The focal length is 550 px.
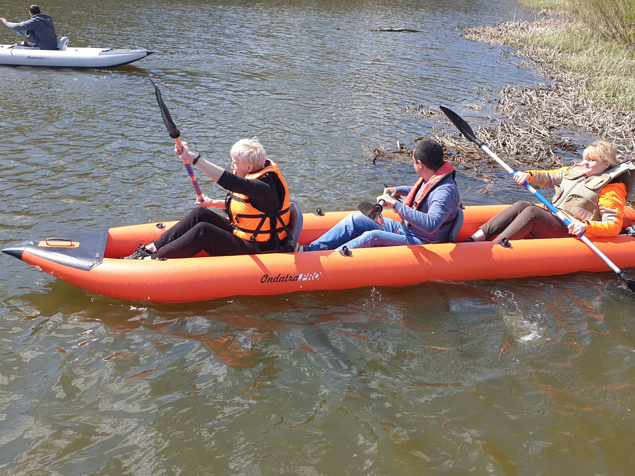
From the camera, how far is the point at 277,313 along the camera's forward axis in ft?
13.9

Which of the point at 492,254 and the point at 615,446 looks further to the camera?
the point at 492,254

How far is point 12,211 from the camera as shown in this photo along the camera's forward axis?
225 inches

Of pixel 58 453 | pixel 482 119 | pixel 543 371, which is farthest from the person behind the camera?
pixel 482 119

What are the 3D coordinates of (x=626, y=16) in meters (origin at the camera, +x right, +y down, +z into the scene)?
(7.52, -5.40, 12.79)

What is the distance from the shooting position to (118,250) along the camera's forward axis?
464cm

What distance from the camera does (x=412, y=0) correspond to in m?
28.0

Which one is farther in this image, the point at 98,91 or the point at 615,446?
the point at 98,91

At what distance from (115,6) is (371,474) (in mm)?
18723

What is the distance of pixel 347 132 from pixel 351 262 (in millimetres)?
4659

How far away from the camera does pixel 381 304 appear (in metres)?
4.39

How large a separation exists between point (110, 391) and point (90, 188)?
3.56 metres

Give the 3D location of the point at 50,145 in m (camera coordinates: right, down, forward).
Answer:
(-3.49, -1.21, 7.47)

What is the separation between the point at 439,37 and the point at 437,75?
21.9ft

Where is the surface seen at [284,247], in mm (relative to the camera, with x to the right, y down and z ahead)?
(-263, 81, 4512)

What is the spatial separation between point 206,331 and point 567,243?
10.3ft

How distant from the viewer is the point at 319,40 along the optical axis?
15.9 m

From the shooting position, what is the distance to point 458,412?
321 cm

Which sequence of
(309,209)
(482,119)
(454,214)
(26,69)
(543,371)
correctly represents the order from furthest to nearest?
(26,69) > (482,119) > (309,209) > (454,214) > (543,371)

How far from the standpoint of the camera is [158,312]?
4.19 m

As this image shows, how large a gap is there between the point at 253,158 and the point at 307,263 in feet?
3.01

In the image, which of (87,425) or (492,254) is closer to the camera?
(87,425)

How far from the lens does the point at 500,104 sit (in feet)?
34.3
